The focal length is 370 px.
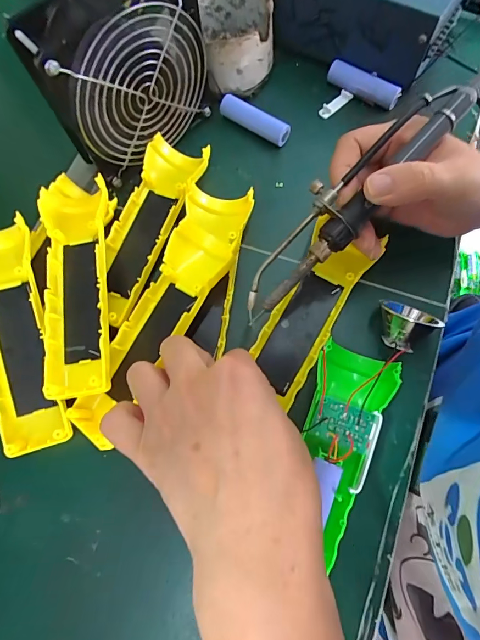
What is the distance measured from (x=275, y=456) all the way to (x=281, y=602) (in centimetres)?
5.0

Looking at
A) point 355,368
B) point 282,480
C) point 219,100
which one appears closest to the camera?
point 282,480

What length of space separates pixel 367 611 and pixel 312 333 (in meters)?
0.221

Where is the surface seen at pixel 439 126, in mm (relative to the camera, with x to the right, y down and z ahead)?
(119, -116, 220)

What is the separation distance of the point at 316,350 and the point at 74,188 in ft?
0.771

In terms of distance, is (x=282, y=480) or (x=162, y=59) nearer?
(x=282, y=480)

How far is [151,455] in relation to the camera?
179 mm

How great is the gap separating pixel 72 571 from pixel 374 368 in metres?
0.240

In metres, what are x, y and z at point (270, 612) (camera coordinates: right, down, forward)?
(0.010, 0.098, 0.123)

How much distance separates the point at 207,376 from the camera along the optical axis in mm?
184

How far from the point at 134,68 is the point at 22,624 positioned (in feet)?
1.211

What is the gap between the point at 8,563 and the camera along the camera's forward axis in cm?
24.0

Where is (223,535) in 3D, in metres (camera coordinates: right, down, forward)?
(-0.007, 0.084, 0.144)

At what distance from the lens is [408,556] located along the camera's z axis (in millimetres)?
275

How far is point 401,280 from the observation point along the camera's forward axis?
0.944 ft

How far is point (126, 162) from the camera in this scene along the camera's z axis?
0.307 meters

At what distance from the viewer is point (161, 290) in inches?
10.43

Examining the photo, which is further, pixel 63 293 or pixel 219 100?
pixel 219 100

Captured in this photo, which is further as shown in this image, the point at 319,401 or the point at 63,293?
the point at 63,293

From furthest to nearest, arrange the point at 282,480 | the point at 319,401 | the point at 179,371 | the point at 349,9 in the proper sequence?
the point at 349,9 > the point at 319,401 > the point at 179,371 > the point at 282,480

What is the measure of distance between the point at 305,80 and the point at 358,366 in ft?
0.903

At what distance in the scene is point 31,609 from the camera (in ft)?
0.764

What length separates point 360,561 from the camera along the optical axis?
0.757ft
